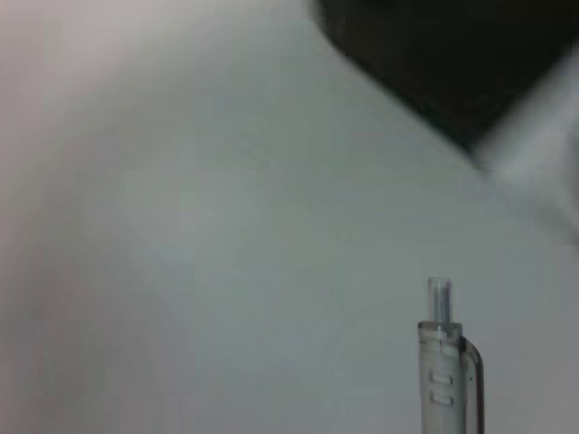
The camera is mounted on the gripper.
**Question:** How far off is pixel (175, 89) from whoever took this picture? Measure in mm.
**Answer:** 358 mm

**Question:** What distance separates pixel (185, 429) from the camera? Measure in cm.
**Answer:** 28.8 cm

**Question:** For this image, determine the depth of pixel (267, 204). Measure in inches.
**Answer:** 12.8 in

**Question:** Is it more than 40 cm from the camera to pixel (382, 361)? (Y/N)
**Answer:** N

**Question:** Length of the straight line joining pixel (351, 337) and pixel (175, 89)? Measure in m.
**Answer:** 0.154 m

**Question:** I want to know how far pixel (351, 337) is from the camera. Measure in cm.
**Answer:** 29.5 cm

